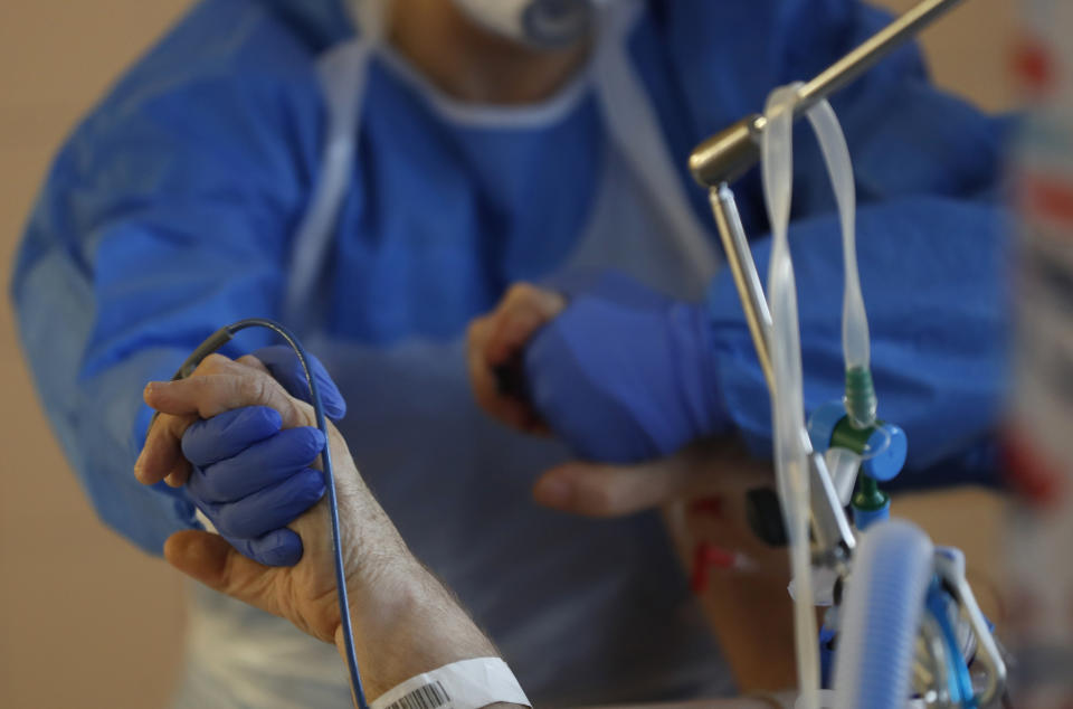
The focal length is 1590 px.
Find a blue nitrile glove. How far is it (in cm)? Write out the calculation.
Pixel: (260, 464)
Opposite edges: (238, 549), (292, 350)
Size in pixels = √((292 − 238)² + (549 − 350)²) = 206 px
Physical size ≈ 10.0 cm
Depth = focal length × physical size / size in pixels = 1590 × 10.0 / 206 = 77.2 cm
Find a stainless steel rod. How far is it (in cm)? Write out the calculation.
Pixel: (760, 332)
Opposite edges: (717, 188), (841, 554)
Size in pixels = √((841 − 717)² + (554 − 188)²) = 386 px
Physical size ≈ 19.1 cm
Depth = focal length × physical size / size in pixels = 1590 × 19.1 / 386 = 78.7 cm
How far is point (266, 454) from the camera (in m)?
0.759
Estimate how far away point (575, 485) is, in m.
1.108
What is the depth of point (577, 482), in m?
1.109
